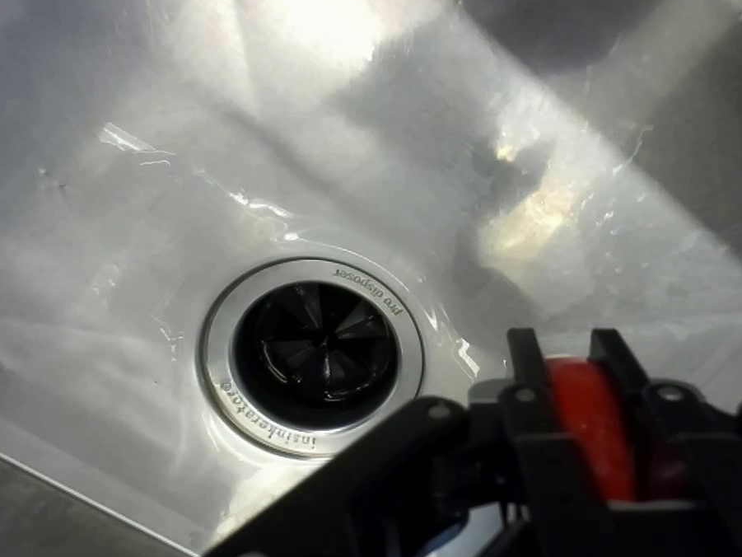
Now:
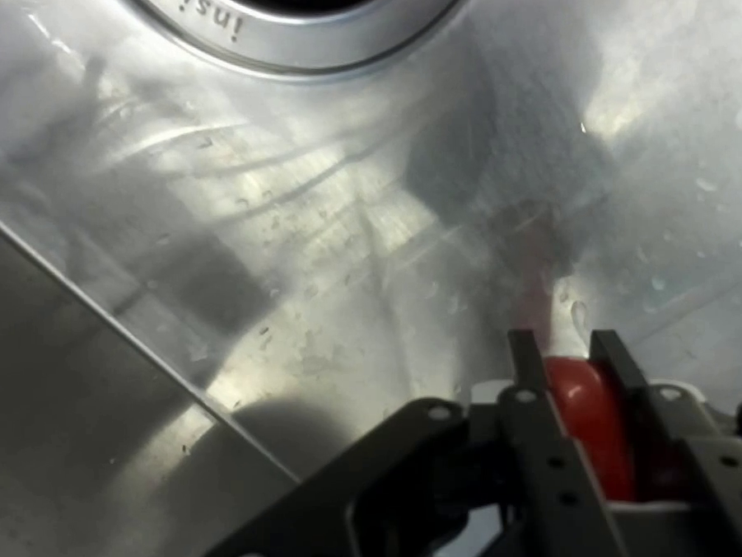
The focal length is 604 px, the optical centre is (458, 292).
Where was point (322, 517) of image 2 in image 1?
on the gripper
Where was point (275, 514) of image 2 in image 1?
on the gripper
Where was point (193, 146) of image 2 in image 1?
hidden
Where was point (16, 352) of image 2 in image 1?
out of view
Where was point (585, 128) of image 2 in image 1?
hidden
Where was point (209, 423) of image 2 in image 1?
out of view
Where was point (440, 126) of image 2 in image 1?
hidden
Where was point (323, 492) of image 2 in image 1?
on the gripper
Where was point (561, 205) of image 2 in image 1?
hidden
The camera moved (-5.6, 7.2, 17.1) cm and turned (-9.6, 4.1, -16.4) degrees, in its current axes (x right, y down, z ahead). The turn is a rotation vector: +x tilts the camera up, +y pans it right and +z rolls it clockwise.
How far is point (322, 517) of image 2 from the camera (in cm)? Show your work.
Same point in image 1: it moves with the camera, so can't triangulate
Depth by eye ≈ 9.3 cm
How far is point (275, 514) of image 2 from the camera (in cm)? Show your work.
Same point in image 1: it moves with the camera, so can't triangulate
Depth by eye ≈ 9.3 cm
